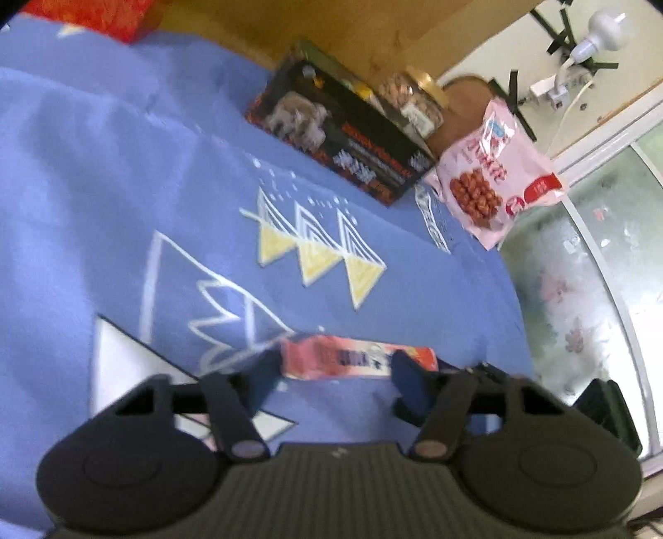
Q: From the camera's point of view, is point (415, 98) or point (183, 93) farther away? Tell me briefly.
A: Farther: point (415, 98)
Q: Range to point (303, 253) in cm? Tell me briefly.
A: About 21.3 cm.
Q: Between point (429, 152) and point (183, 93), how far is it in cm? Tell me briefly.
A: Around 26.0 cm.
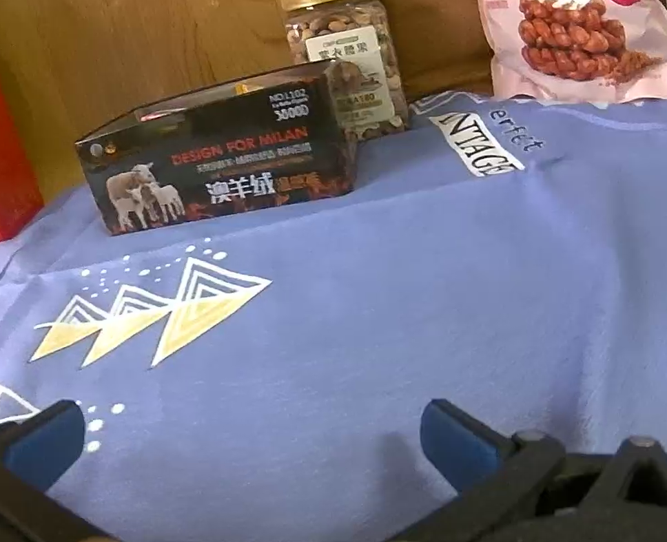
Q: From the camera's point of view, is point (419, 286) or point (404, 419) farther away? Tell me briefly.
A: Farther: point (419, 286)
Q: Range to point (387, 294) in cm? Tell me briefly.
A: About 23.6 cm.
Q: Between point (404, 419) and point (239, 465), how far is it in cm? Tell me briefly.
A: Around 6.1 cm.
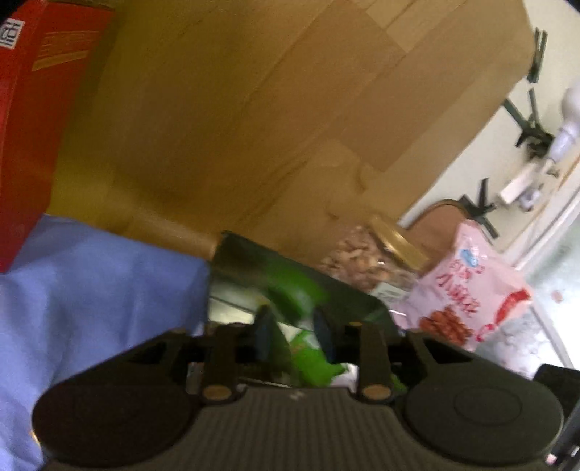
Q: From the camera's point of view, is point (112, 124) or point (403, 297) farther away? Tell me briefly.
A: Farther: point (403, 297)
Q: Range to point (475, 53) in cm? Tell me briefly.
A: About 19.5 cm.
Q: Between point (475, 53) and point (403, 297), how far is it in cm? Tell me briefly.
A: Around 31.7 cm.
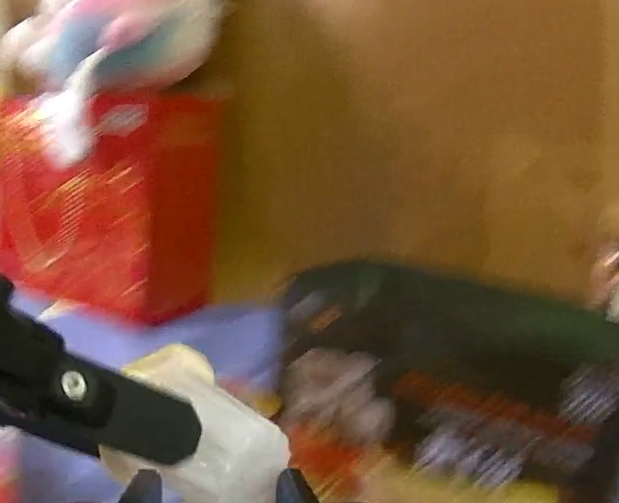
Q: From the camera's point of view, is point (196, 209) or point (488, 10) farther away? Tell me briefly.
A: Farther: point (196, 209)
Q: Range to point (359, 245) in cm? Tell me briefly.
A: About 50.1 cm.
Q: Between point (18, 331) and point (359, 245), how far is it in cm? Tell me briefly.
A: Around 41.6 cm.
